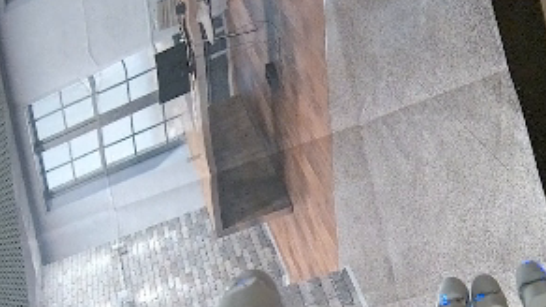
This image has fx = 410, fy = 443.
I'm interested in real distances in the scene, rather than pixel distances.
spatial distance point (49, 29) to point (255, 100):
0.42 m
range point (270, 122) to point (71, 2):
0.43 m
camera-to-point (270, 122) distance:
0.61 m
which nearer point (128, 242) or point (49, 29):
Point (128, 242)
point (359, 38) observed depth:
0.57 m
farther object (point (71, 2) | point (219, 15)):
Point (71, 2)
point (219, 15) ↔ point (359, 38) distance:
0.22 m
